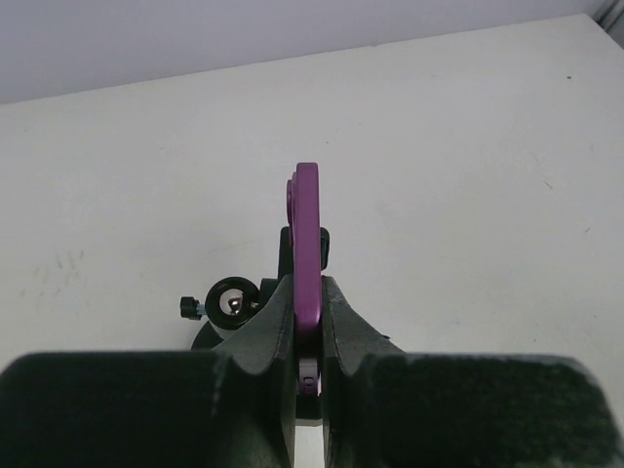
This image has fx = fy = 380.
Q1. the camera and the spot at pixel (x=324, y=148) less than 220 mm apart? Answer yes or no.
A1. No

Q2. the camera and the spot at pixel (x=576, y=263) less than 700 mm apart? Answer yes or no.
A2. Yes

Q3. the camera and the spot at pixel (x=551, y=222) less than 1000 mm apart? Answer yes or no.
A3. Yes

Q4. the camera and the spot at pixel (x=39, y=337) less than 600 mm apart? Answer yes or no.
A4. Yes

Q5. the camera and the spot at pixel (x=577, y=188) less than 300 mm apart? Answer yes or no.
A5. No

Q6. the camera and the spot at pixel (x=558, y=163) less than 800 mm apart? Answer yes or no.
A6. Yes

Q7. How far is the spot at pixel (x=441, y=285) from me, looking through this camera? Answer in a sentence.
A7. That's 386 mm.

